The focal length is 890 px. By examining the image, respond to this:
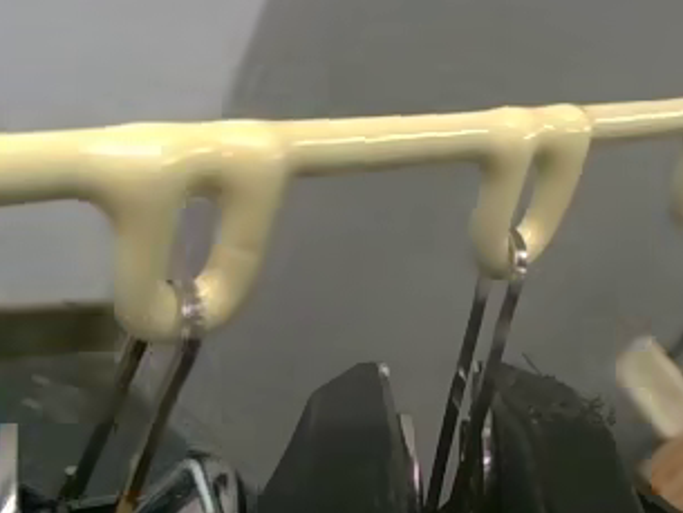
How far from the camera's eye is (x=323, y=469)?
76 millimetres

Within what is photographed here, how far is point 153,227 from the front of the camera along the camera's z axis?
8.0 centimetres

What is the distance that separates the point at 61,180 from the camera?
0.074 meters

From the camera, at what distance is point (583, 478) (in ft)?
0.235

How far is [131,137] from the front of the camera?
7.8 centimetres

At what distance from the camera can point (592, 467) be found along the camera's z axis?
0.073 m

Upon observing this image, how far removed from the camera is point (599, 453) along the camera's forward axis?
0.245ft

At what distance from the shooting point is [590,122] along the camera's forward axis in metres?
0.099
